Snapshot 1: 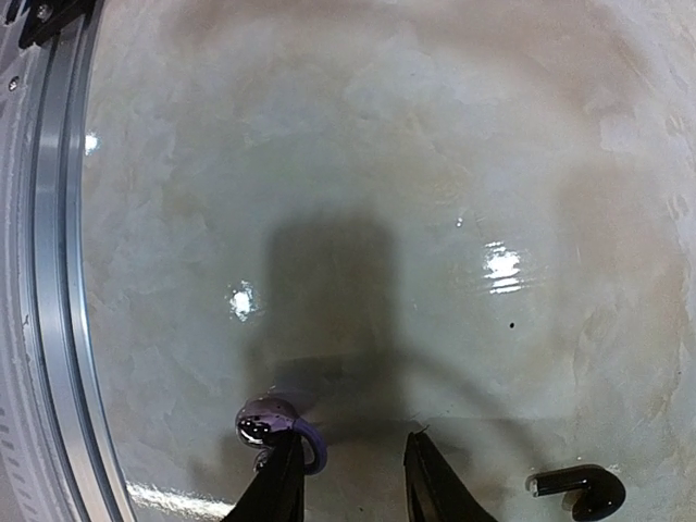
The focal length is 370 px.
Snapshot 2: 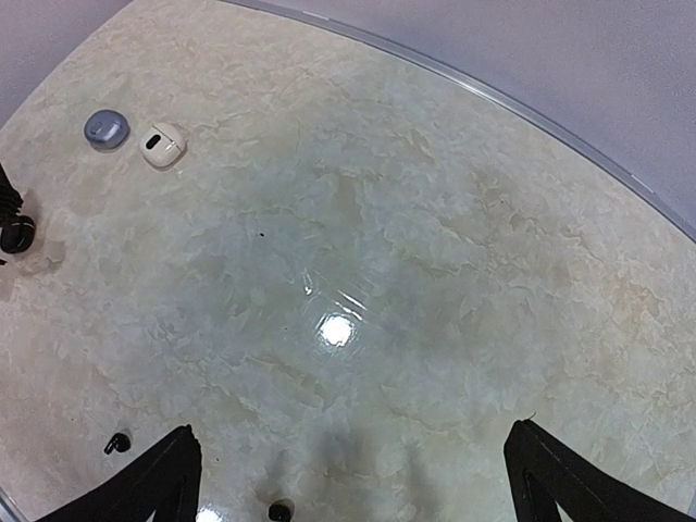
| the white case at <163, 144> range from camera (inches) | 13.4 |
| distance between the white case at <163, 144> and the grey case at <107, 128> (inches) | 3.6 |
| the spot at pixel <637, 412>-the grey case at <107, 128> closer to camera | spot at pixel <637, 412> |
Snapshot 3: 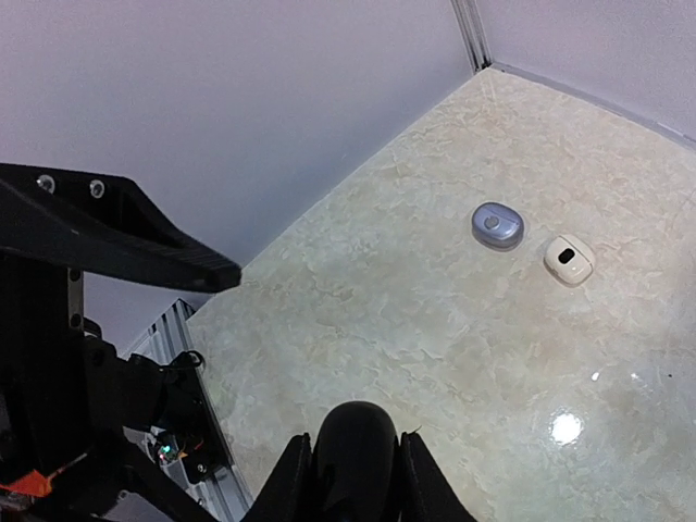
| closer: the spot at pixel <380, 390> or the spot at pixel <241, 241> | spot at pixel <380, 390> |
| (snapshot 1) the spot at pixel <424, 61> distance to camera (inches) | 4.0 |
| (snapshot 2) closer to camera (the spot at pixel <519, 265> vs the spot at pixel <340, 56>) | spot at pixel <519, 265> |
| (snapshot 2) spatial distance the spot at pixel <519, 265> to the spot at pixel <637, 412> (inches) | 8.4 |
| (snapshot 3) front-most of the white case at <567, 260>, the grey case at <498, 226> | white case |
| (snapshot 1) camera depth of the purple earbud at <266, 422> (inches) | 3.9 |
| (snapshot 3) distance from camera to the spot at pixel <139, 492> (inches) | 4.6 |
